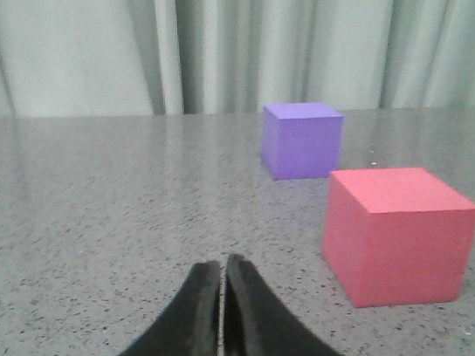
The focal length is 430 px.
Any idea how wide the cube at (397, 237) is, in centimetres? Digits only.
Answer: 8.6
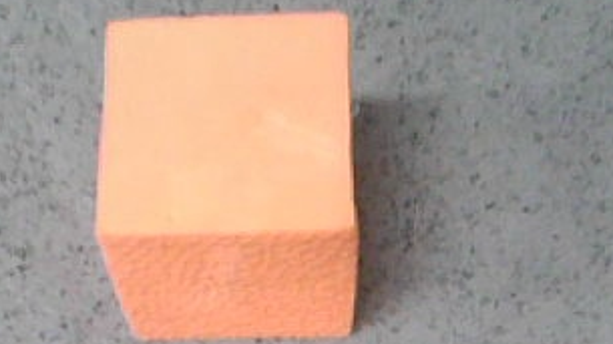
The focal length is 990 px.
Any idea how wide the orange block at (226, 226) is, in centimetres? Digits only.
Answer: 5.8
